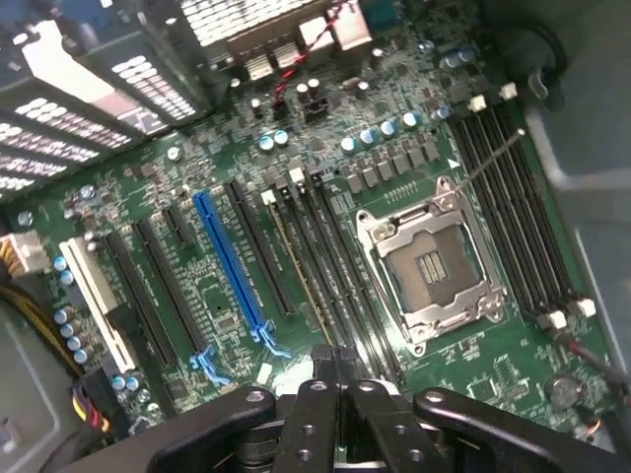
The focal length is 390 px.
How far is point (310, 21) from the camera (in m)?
0.211
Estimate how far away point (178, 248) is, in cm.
24.4
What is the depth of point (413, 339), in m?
0.250
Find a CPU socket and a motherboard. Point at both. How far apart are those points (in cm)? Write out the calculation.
CPU socket: at (428, 256), depth ≈ 24.9 cm
Motherboard: at (274, 229), depth ≈ 24.6 cm
Offset in the image plane ≈ 10.0 cm
Depth offset = 24.9 - 24.6 = 0.3 cm
Total distance = √(offset in the image plane² + depth offset²) = √(10.0² + 0.3²) = 10.0 cm
